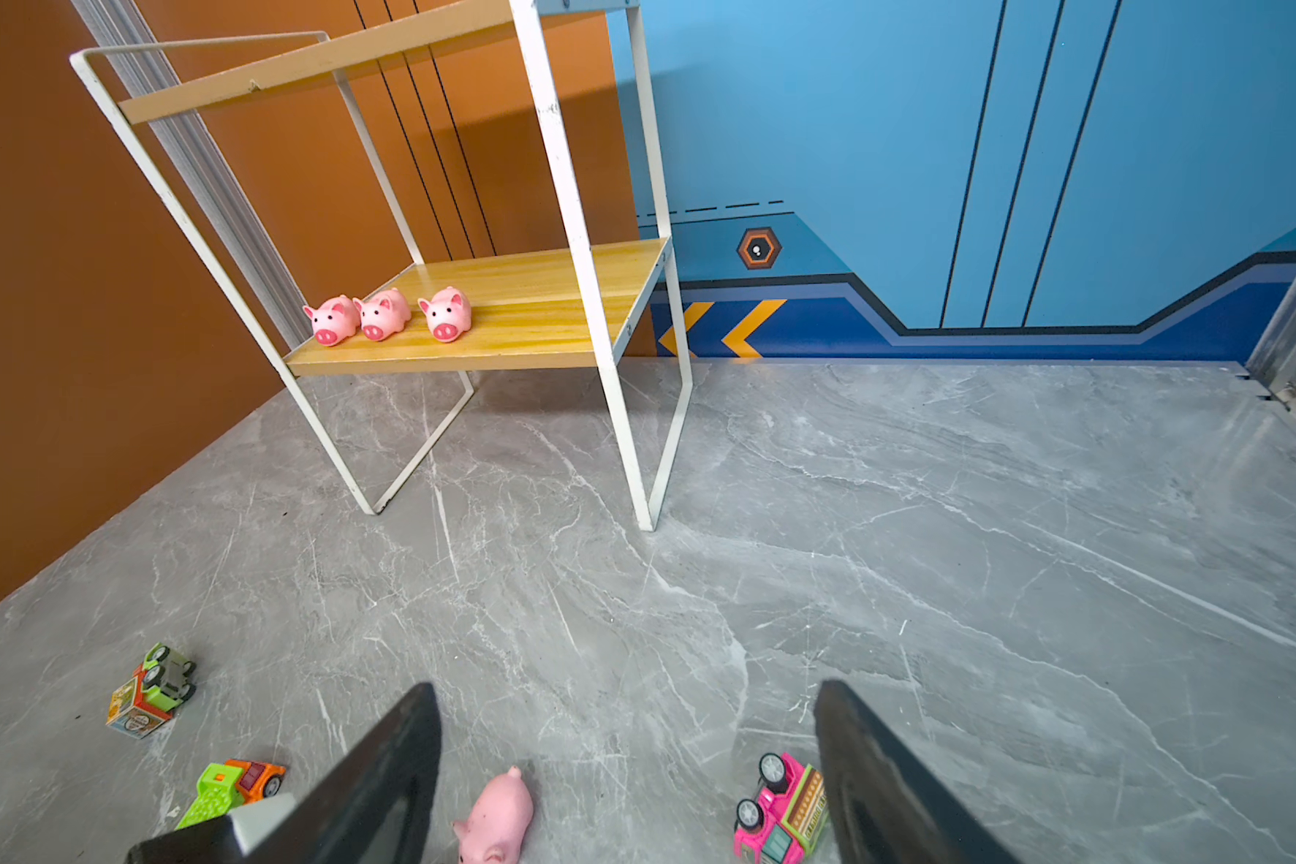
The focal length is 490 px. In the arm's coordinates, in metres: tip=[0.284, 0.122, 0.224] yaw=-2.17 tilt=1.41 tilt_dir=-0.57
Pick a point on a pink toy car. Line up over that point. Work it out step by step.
Pink toy car: pixel (783, 817)
Spot straight below the gripper: below the image
Gap right in the image ≈ 0.040 m
Gap up in the image ≈ 0.037 m
Image right, in the arm's axes = (cos(yaw), sin(yaw)) = (cos(-2.17), sin(-2.17)) = (-0.564, -0.826)
Image up, in the arm's axes = (-sin(yaw), cos(yaw)) = (0.826, -0.564)
Move = gap right × image right + gap up × image up = 0.040 × (-0.564, -0.826) + 0.037 × (0.826, -0.564) = (0.008, -0.054) m
Goal = tip + move = (0.284, 0.122) + (0.008, -0.054) = (0.292, 0.068) m
Distance to move = √(0.008² + (-0.054)²) = 0.055 m
Lined up before moving (within 0.02 m)? 0.055 ≥ 0.02, so no
